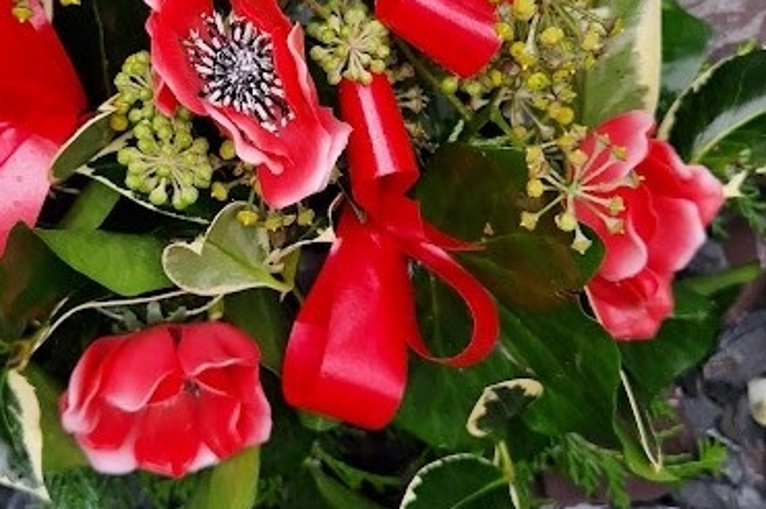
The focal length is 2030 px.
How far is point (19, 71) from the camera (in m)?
0.680
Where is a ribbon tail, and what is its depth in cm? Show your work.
Location: (352, 332)
Edge pixels: (338, 418), (367, 226)
Size in the image = √((367 - 338)² + (418 - 226)²) = 194 px
Physical size ≈ 6.6 cm
Distance = focal length × physical size / size in the image = 2030 × 6.6 / 194 = 69.1 cm
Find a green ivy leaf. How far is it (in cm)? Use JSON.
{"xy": [632, 9], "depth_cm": 69.9}
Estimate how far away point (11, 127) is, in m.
0.695
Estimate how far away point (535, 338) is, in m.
0.715
